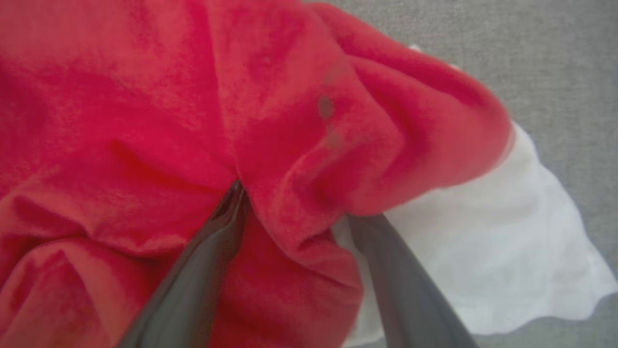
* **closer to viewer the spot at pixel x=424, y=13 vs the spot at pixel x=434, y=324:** The spot at pixel x=434, y=324.
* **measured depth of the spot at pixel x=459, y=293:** 8.7cm.
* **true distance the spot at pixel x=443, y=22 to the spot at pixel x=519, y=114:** 4.4cm.
